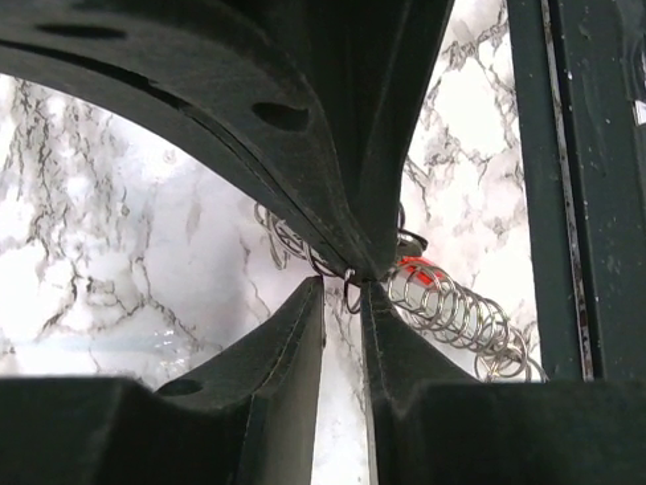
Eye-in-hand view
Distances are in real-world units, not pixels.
point-to-point distance point column 392, row 435–point column 277, row 322 - 6 cm
point column 171, row 220 camera depth - 26 cm
point column 154, row 308 distance from lens - 25 cm
point column 25, row 361 depth estimate - 24 cm
range to point column 392, row 435 - 5 cm
point column 282, row 200 depth (from camera) - 11 cm
